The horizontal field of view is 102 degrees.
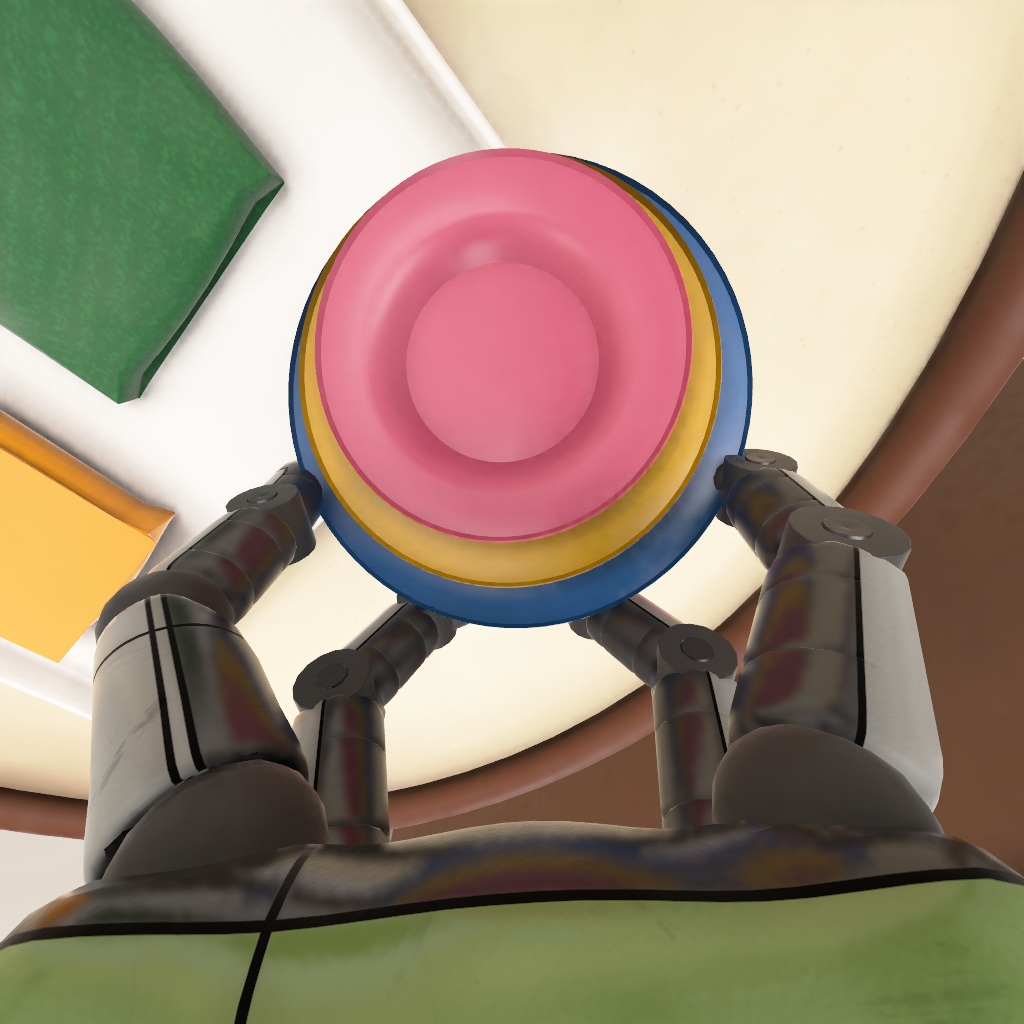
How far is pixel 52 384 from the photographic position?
0.218m

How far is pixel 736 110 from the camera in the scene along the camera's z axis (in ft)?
0.588

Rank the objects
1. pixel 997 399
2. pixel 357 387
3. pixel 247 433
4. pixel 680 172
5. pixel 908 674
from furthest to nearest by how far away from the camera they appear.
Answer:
pixel 997 399
pixel 247 433
pixel 680 172
pixel 357 387
pixel 908 674

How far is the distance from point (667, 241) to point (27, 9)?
9.42 inches

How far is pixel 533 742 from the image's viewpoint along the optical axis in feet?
1.282

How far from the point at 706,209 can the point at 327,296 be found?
0.621ft

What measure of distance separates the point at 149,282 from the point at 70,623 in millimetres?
221

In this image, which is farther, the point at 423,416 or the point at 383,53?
the point at 383,53

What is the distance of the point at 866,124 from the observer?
18.3 centimetres

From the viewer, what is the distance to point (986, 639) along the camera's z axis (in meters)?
0.501

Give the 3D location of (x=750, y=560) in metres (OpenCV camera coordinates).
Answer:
(0.171, 0.035, 0.297)

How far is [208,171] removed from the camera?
16.7cm

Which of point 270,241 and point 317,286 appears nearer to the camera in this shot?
point 317,286

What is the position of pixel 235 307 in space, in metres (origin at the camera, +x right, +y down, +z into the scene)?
(-0.136, -0.101, 0.204)

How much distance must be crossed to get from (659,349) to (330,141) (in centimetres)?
18.2

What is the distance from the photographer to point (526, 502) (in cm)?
10.3

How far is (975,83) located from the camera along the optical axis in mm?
178

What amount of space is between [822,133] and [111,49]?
0.285 metres

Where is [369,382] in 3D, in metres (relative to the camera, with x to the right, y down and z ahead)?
(-0.036, -0.033, 0.105)

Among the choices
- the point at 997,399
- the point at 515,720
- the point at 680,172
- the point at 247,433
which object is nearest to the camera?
the point at 680,172

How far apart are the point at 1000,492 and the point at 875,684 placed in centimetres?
83.3

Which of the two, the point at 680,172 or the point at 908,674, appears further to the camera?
the point at 680,172

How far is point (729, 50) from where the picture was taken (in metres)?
0.170
